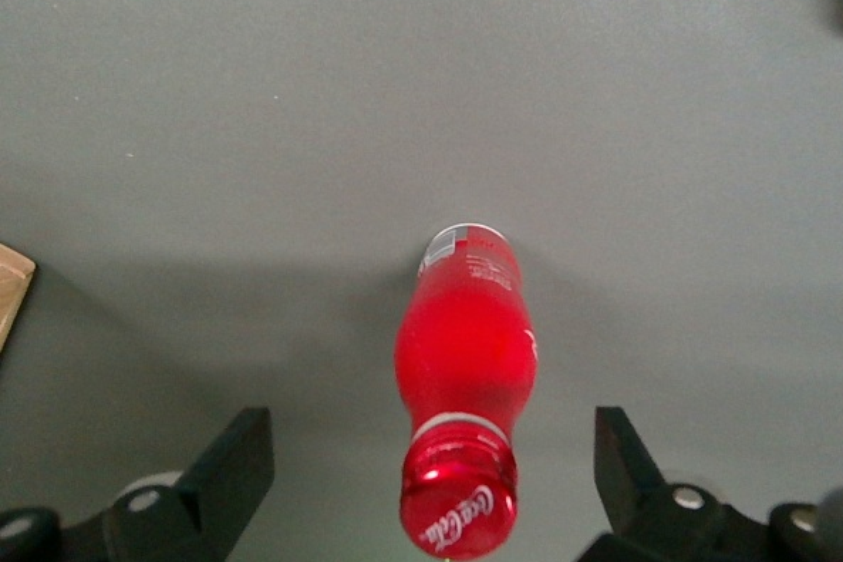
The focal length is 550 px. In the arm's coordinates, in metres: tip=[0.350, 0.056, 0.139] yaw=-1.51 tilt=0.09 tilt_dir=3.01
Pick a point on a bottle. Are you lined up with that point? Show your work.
Bottle: pixel (465, 349)
Spot straight below the gripper: (426, 418)
Offset right in the picture ≈ 0.011 m
Offset up in the picture ≈ 0.012 m
Picture right, in the arm's axes = (cos(yaw), sin(yaw)) = (cos(-1.51), sin(-1.51)) = (0.061, -0.998)
Picture up, in the arm's axes = (-sin(yaw), cos(yaw)) = (0.998, 0.061)
Move = offset right × picture right + offset up × picture up = 0.011 × (0.061, -0.998) + 0.012 × (0.998, 0.061) = (0.013, -0.010) m
Goal = tip + move = (0.350, 0.056) + (0.013, -0.010) = (0.363, 0.046) m
Length of the move = √(0.013² + (-0.010)²) = 0.016 m
Lined up (within 0.02 m)? 0.016 < 0.02, so yes
